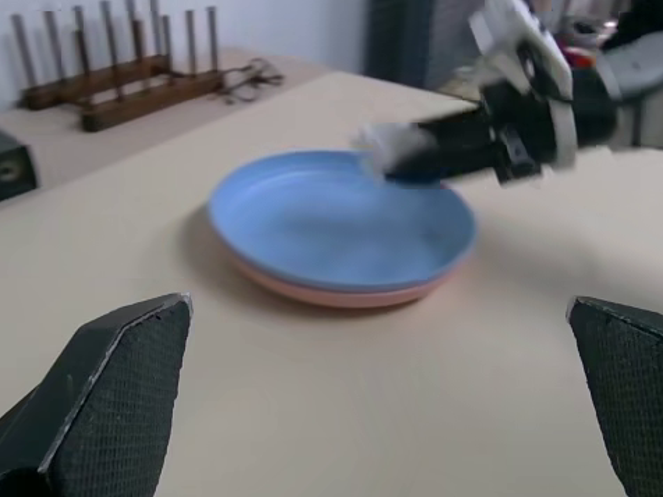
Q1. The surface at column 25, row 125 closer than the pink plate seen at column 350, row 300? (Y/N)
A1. N

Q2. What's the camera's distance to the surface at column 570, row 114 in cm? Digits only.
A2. 32.7

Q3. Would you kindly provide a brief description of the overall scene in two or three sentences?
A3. A blue plate rests on top of a pink one on a pale tabletop, with a black and white robotic arm reaching towards it from the upper right. A wooden rack with upright pegs stands in the upper left, and part of a dark box is visible at the left edge. Two dark, textured gripper fingers frame the lower corners of the view.

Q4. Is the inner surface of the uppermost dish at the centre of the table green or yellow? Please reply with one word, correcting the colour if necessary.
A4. Blue

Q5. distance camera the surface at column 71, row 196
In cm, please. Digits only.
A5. 45.7

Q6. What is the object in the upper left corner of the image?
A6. A wooden rack with upright pegs

